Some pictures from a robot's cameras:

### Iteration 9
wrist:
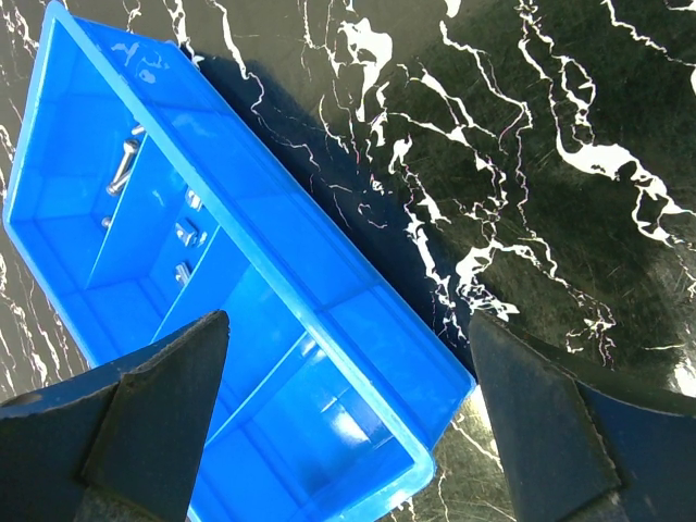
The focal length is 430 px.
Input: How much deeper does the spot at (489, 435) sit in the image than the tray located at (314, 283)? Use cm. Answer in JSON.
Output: {"result_cm": 3.5}
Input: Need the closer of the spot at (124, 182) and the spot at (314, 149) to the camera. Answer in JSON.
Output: {"result": "spot at (314, 149)"}
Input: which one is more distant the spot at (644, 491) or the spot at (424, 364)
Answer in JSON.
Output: {"result": "spot at (424, 364)"}
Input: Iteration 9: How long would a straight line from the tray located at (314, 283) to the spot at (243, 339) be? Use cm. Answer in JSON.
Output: {"result_cm": 14.9}

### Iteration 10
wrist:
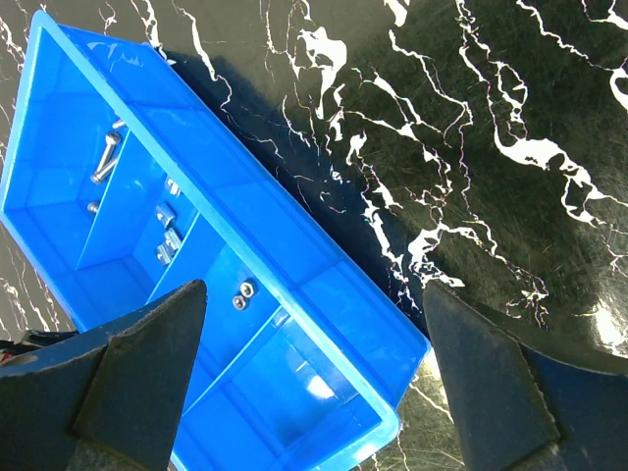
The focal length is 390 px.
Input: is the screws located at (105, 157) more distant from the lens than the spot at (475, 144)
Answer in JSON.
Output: {"result": true}
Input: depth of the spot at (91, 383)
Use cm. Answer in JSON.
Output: {"result_cm": 8.0}
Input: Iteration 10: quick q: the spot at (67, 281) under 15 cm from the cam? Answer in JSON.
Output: {"result": false}
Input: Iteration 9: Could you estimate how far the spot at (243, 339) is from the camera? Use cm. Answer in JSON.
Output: {"result_cm": 34.2}

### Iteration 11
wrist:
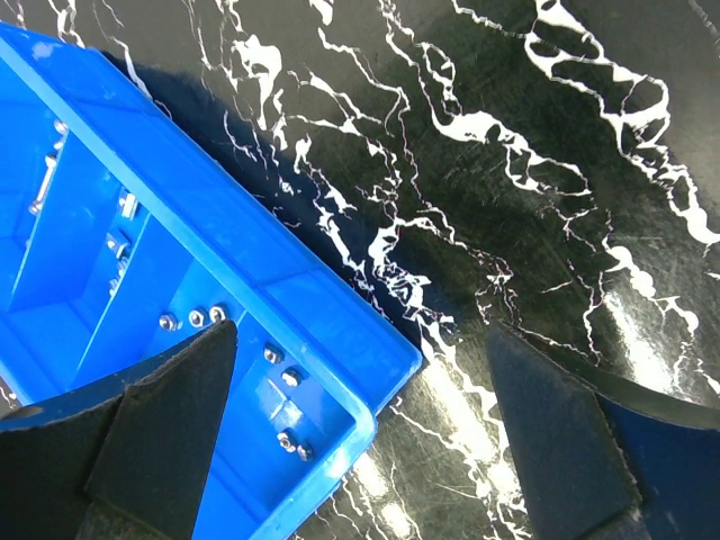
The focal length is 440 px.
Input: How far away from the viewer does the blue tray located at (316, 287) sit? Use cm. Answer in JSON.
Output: {"result_cm": 24.7}
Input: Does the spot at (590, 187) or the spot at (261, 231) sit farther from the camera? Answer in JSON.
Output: {"result": "spot at (261, 231)"}
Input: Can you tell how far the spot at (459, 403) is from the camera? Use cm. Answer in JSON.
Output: {"result_cm": 25.7}
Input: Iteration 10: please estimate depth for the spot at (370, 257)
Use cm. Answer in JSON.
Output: {"result_cm": 26.6}
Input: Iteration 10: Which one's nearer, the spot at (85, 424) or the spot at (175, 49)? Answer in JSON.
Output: {"result": "spot at (85, 424)"}
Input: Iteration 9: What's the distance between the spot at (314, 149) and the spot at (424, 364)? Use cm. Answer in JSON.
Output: {"result_cm": 15.3}
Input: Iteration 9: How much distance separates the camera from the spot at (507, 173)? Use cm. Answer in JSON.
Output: {"result_cm": 22.1}
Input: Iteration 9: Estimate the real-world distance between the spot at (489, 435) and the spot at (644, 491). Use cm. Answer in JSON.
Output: {"result_cm": 21.1}
